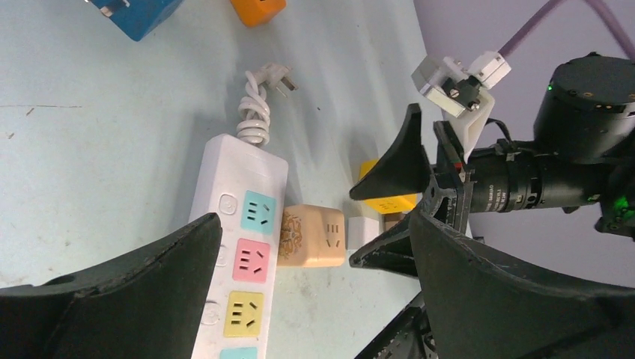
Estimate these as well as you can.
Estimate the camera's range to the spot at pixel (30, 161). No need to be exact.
8 in.
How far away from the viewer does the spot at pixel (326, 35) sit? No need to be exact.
18 in.
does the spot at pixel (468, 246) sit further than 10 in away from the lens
No.
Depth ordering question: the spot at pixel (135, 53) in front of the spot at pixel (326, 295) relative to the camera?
Yes.
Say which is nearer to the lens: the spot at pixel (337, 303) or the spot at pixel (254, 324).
The spot at pixel (254, 324).
